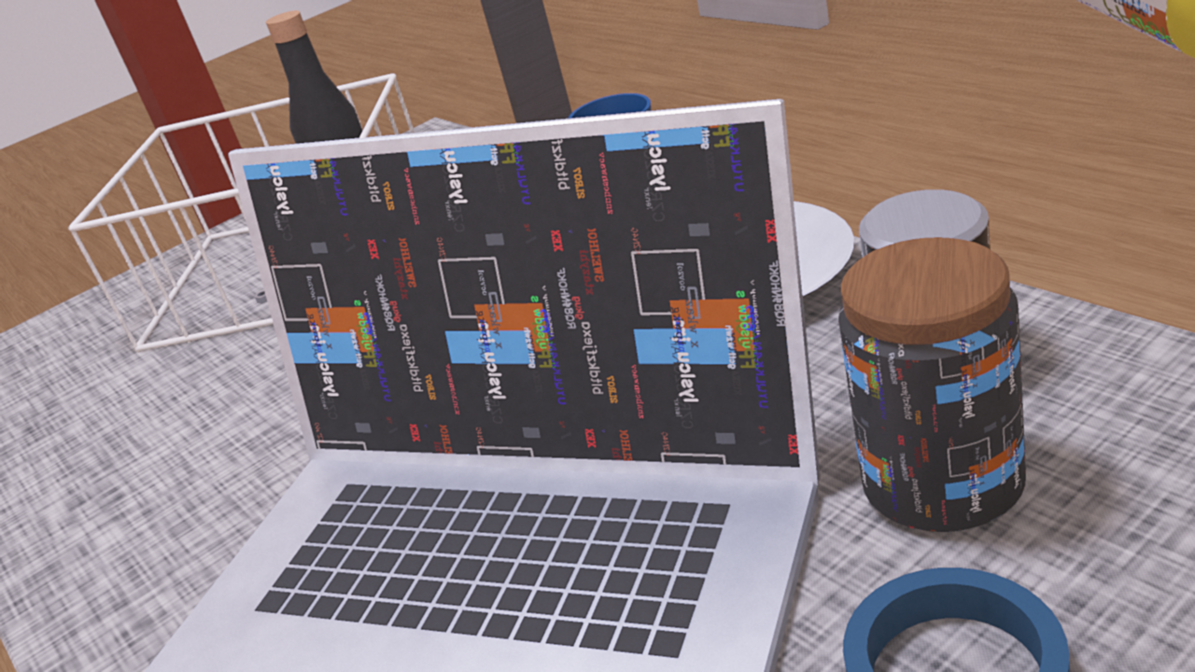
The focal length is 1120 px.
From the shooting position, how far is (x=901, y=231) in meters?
0.66

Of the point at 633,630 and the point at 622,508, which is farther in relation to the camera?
the point at 622,508

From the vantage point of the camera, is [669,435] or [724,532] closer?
[724,532]

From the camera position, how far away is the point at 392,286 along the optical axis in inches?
27.52

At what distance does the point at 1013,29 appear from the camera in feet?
9.90

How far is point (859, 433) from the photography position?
600mm

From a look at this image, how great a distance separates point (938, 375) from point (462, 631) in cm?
28.3

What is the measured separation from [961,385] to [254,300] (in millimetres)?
707

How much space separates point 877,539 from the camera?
1.996 feet

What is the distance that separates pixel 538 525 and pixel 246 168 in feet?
0.95

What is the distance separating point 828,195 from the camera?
247.7 centimetres

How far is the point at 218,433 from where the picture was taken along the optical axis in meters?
0.86

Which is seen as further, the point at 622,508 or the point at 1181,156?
the point at 1181,156

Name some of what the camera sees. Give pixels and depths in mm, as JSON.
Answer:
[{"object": "laptop", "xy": [529, 401], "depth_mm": 693}]

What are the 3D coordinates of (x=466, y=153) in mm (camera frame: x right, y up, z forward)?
(-75, 105, 645)

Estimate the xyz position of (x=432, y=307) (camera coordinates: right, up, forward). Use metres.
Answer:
(-0.102, 0.018, 0.694)

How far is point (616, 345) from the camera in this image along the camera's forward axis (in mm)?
655

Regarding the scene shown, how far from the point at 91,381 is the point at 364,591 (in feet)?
1.53
